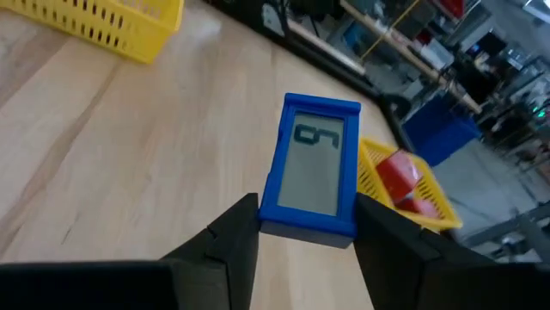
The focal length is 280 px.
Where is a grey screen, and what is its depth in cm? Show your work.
Location: (314, 164)
Edges: (286, 159), (339, 167)
Size in the image = sqrt((339 - 286)^2 + (167 - 159)^2) = 54 px
Real size ≈ 2.0 cm
Distance = focal length * real size / size in the image = 280 * 2.0 / 54 = 10.4 cm
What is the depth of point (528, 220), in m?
2.06
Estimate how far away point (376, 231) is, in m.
0.08
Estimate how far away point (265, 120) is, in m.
0.36
